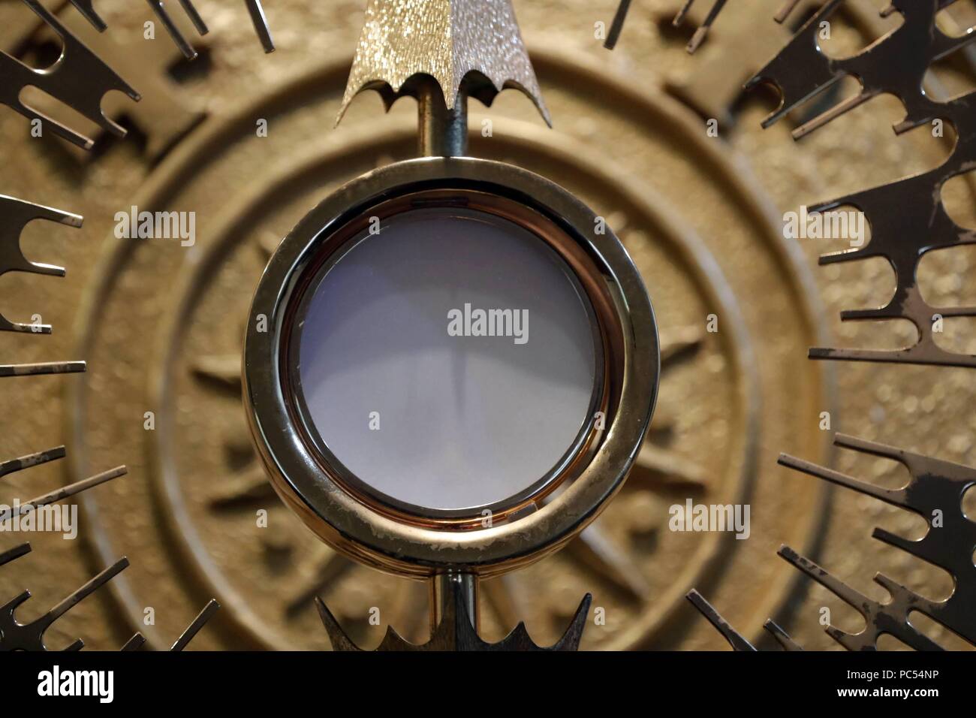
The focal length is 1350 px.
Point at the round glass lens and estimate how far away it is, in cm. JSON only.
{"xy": [449, 360], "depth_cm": 33.4}
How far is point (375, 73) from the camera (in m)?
0.338
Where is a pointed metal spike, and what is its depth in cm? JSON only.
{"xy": [839, 478], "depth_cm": 37.2}
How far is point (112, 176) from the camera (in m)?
0.465
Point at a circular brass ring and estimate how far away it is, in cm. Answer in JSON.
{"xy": [407, 523], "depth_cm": 32.1}
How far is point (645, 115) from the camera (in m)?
0.471
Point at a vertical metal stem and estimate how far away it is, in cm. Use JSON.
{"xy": [440, 122], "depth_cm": 34.0}
